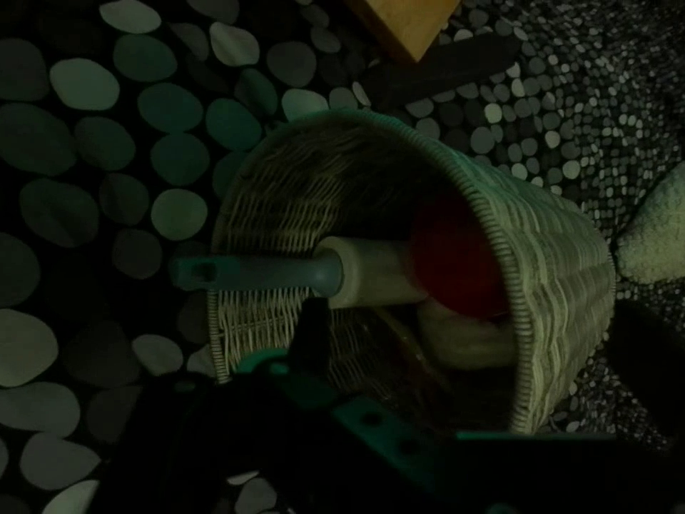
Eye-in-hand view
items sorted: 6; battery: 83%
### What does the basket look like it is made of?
Woven wicker

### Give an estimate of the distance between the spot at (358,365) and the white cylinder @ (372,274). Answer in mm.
roughly 96 mm

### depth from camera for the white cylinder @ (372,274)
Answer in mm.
roughly 430 mm

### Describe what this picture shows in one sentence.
In a dimly lit scene, a pale basket lies on its side on a pebble-patterned surface with several items inside it, including a red one, and dark gripper parts are in the foreground.

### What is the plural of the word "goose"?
Geese

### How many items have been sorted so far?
6 items

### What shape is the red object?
Round

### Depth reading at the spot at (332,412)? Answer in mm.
roughly 93 mm

